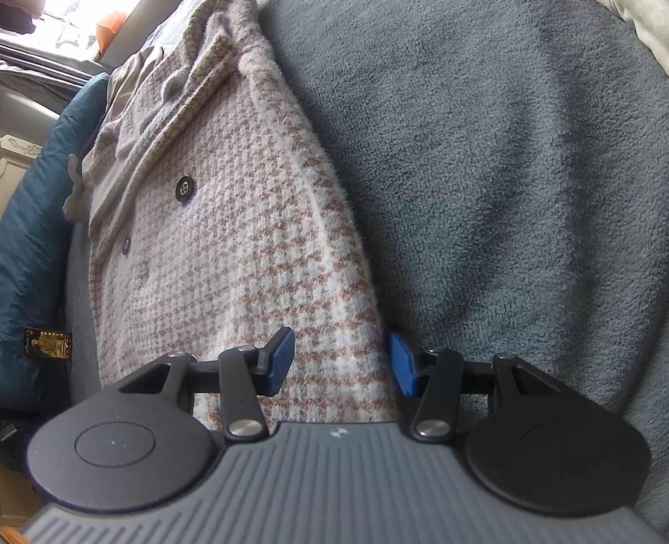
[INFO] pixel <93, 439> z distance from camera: 5 cm.
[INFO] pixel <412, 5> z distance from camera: 19 cm.
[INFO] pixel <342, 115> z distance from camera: 21 cm.
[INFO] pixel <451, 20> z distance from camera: 17 cm.
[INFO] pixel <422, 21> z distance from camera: 18 cm.
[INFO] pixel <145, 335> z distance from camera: 29 cm.
